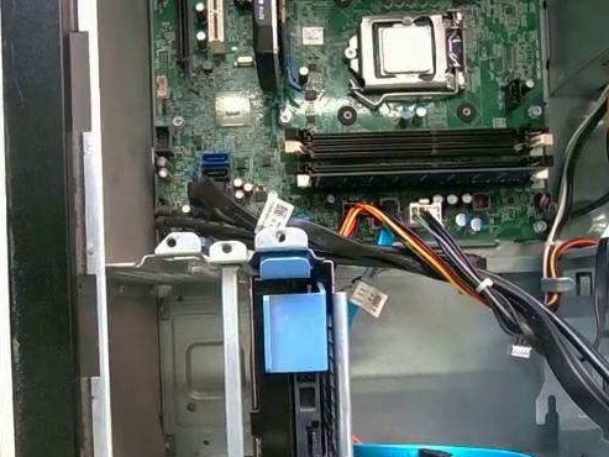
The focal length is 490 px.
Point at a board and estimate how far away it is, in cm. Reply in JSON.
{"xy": [503, 26], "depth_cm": 30.6}
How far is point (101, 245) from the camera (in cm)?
15.2
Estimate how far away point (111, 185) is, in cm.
22.6
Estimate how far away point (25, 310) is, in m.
0.144
